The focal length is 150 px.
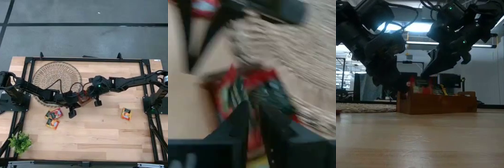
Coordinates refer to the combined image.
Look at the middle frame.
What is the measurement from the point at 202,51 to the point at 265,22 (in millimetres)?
169

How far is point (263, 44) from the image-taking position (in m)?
0.250

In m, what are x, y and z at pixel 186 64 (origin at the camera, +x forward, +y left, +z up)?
(0.143, 0.064, 0.019)

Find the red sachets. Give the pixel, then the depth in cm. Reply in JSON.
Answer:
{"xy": [241, 93], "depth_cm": 15.1}

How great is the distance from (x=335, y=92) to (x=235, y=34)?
7.11 inches

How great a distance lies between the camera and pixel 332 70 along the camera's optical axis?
26.5cm

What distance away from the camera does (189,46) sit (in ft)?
0.440

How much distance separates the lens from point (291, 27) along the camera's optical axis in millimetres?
285

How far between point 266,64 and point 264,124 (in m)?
0.162

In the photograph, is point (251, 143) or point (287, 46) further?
point (287, 46)

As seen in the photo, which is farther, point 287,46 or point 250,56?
point 287,46

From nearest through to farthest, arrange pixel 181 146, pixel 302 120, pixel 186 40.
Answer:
1. pixel 181 146
2. pixel 186 40
3. pixel 302 120

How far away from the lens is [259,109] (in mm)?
93

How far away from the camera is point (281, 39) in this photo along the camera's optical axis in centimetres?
26.5

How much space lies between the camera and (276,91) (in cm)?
15.7

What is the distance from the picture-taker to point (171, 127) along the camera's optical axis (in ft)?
0.560

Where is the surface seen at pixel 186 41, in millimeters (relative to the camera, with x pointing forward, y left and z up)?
(131, 60, 39)

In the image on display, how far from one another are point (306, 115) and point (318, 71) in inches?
3.15
